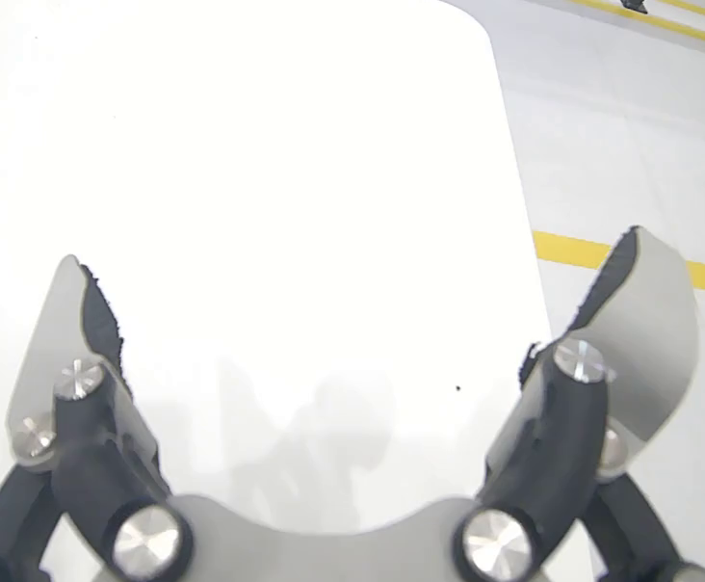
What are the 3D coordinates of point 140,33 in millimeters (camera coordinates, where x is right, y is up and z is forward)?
(-148, 179, 295)

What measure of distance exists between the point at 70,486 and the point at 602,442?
81mm

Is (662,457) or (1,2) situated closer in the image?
(1,2)

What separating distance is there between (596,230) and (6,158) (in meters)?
1.41

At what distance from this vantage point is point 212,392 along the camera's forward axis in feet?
0.66

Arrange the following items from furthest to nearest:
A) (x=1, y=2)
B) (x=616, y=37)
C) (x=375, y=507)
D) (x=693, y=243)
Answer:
(x=616, y=37)
(x=693, y=243)
(x=1, y=2)
(x=375, y=507)

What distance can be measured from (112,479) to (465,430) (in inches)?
6.80

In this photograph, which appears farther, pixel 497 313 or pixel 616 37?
pixel 616 37

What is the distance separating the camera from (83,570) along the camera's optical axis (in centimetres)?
15.7

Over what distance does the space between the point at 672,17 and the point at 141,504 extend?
112.39 inches

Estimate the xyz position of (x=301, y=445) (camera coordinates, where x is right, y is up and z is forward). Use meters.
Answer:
(-0.021, -0.064, 0.198)

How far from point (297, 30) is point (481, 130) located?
0.512 feet

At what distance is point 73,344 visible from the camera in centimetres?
8.8

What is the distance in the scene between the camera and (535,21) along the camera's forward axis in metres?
1.82

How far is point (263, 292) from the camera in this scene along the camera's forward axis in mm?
226

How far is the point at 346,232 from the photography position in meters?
0.25

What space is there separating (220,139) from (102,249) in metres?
0.09

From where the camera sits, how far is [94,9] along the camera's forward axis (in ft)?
0.97

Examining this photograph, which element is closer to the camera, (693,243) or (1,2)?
(1,2)

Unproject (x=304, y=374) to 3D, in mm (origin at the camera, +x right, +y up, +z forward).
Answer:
(-21, -37, 212)

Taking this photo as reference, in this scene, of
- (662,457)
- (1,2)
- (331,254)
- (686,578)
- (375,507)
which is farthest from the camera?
(662,457)

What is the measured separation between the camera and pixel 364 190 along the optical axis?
26.8cm

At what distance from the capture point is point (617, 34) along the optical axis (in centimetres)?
190.1
